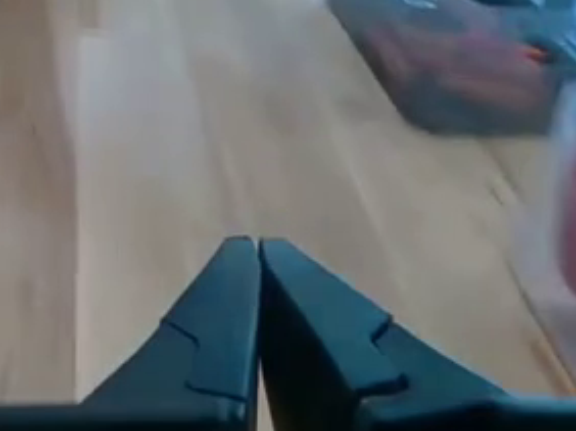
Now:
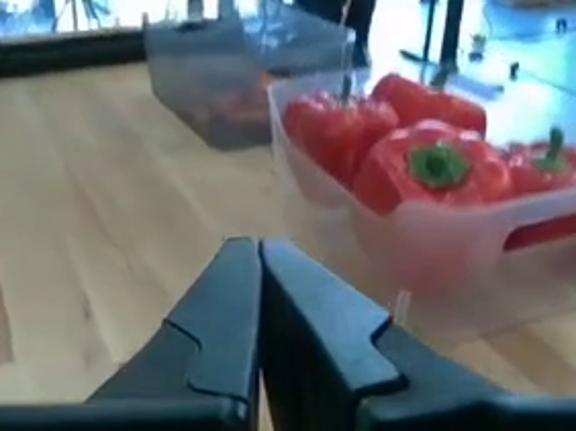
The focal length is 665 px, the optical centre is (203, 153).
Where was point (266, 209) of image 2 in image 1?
[483, 262]
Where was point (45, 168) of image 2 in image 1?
[169, 95]
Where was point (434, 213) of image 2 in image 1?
out of view
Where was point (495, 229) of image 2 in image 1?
out of view
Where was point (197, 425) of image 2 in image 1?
on the gripper
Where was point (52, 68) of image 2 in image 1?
out of view
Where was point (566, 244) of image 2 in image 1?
out of view
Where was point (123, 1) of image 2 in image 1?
out of view
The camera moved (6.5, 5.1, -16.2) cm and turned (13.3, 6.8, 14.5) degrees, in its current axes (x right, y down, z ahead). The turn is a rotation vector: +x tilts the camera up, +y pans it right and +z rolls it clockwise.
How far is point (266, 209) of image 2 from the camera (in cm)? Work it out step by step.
In image 1: (483, 262)
Lens distortion: small
With the camera's turn undone = (483, 262) rotated by (-13.3, -6.8, -14.5) degrees = (445, 352)
Shift in x = 445 − 266 = 179 px
Pixels from centre = 445 − 203 = 242 px
Depth = (focal length × move right − pixels from centre × move ahead) ÷ shift = (665 × 6.5 − 242 × (-16.2)) ÷ 179 = (4322.5 − (-3920.4)) ÷ 179 = 8242.9 ÷ 179 = 46.0 cm
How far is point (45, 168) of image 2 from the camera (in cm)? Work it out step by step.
In image 1: (169, 95)
Lens distortion: small
With the camera's turn undone = (169, 95) rotated by (-13.3, -6.8, -14.5) degrees = (95, 270)
Shift in y = 270 − 168 = 102 px
Pixels from centre = 270 − 153 = 117 px
Depth = (focal length × move down − pixels from centre × move ahead) ÷ shift = (665 × 5.1 − 117 × (-16.2)) ÷ 102 = (3391.5 − (-1895.4)) ÷ 102 = 5286.9 ÷ 102 = 51.8 cm
